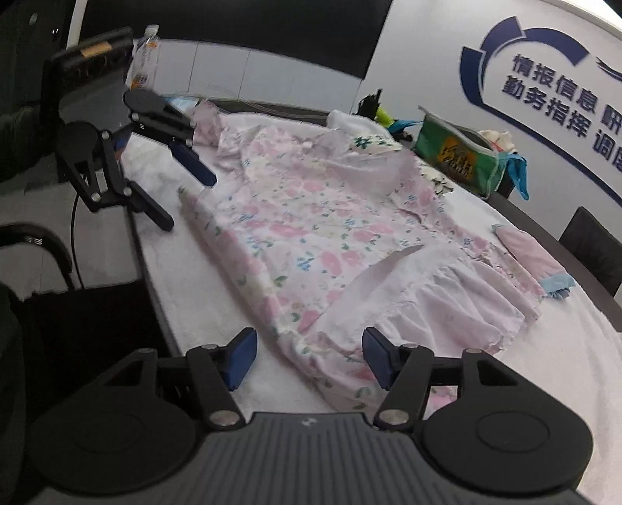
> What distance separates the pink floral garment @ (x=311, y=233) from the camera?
259 millimetres
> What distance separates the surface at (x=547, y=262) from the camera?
368 millimetres
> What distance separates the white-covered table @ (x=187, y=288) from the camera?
183 millimetres
